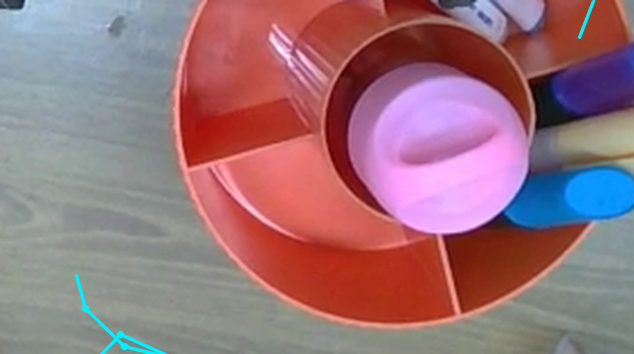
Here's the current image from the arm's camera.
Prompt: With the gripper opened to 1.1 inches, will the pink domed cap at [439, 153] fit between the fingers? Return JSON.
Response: {"estimate": false}

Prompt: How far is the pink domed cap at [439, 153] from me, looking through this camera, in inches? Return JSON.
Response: {"estimate_in": 8.6}

